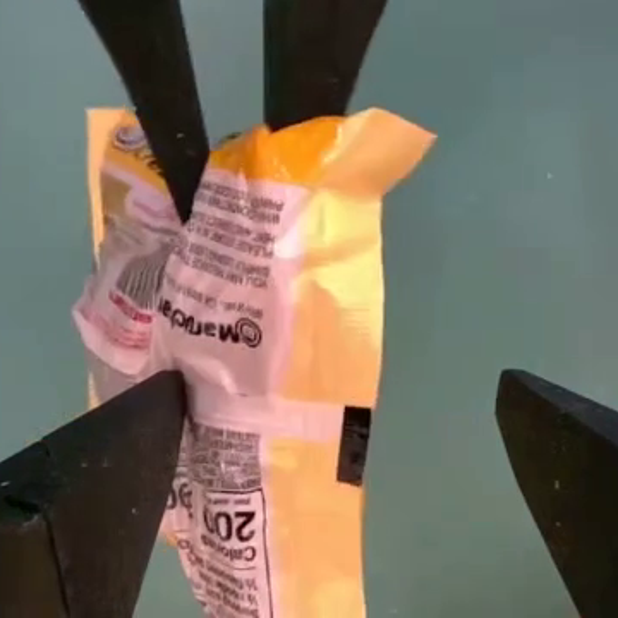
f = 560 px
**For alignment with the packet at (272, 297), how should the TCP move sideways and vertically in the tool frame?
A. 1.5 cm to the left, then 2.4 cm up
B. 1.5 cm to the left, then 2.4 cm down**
A.

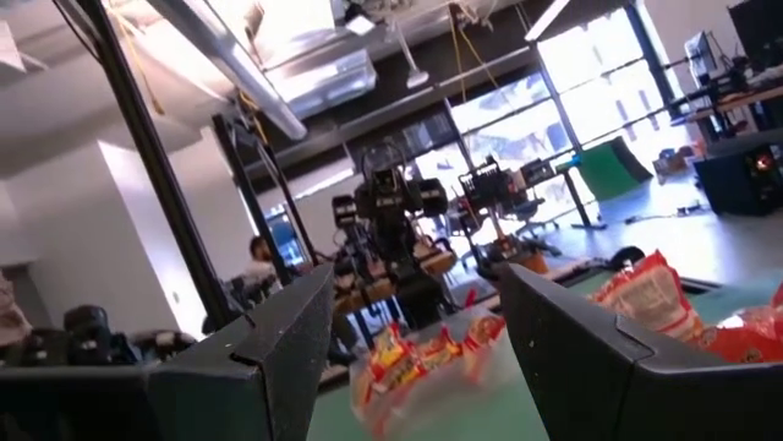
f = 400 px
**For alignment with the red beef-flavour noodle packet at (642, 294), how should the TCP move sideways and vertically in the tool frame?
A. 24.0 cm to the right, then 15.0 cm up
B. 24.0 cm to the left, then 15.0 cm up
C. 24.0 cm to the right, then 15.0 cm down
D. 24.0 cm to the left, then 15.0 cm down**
C.

